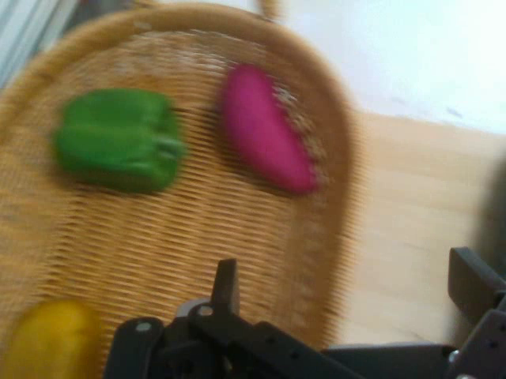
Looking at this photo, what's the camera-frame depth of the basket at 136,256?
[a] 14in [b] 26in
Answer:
a
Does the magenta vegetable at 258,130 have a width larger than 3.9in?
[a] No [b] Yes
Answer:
a
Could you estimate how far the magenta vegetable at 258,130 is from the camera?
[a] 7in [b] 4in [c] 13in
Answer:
c
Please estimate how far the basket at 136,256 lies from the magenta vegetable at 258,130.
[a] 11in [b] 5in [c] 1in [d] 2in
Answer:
b
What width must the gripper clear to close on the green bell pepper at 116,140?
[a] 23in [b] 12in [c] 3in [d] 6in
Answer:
c
